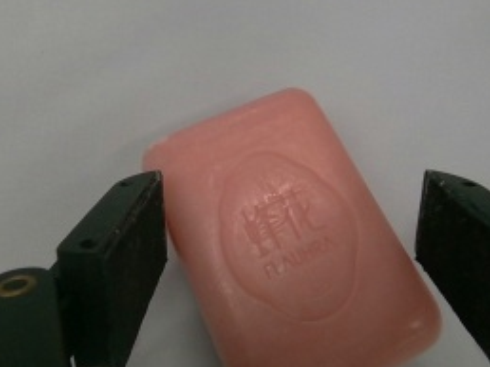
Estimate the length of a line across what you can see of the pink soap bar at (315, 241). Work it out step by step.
Real size ≈ 5.1 cm
Endpoints: (194, 292), (382, 213)
Size in pixels = sqrt((382 - 194)^2 + (292 - 213)^2) = 204 px
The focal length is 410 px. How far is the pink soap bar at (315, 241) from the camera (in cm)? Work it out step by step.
Depth = focal length * real size / size in pixels = 410 * 5.1 / 204 = 10.2 cm
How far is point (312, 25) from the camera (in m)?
0.16
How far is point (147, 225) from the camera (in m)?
0.08
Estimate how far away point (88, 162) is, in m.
0.13
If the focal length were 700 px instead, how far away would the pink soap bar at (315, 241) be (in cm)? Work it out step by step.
Depth = focal length * real size / size in pixels = 700 * 5.1 / 204 = 17.5 cm
